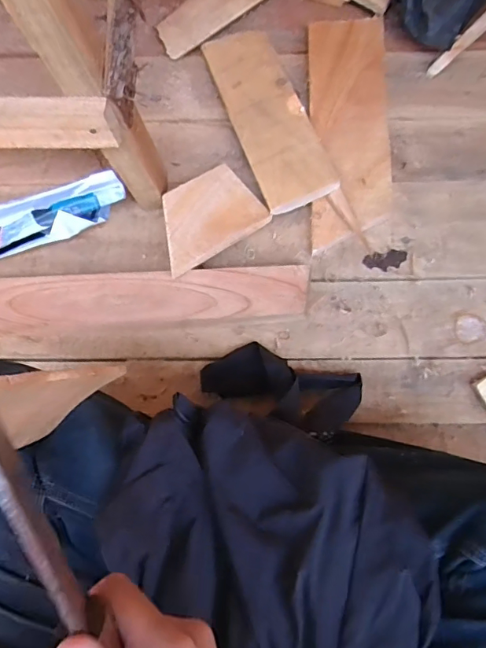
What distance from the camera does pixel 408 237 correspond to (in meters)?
0.59

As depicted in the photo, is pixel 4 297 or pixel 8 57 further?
pixel 8 57

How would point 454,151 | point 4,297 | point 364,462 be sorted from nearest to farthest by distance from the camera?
point 364,462 → point 4,297 → point 454,151

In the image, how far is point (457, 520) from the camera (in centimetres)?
35.7

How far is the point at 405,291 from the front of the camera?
578mm

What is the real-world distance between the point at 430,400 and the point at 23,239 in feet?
1.63

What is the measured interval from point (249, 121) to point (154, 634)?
0.55 m

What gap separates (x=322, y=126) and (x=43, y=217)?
349mm

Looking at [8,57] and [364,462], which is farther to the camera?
[8,57]

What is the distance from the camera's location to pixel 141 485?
1.129ft

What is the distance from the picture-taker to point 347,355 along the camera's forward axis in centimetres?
56.9

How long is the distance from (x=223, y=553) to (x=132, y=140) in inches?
15.02

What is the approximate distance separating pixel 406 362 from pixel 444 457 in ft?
0.44

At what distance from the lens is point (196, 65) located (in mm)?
647

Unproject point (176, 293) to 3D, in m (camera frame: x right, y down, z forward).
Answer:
(-0.074, -0.034, 0.557)

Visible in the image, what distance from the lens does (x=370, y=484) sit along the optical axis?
373 millimetres

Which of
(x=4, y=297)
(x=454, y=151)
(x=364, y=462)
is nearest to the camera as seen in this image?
(x=364, y=462)

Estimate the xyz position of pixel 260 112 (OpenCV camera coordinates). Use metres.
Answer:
(0.022, -0.259, 0.608)

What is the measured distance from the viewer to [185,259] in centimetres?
55.2

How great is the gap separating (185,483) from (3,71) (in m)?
0.61

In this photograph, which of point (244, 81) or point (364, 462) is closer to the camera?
point (364, 462)

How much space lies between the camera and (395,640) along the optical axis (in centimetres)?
32.7

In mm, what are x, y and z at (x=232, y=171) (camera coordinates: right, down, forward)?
(-13, -187, 611)
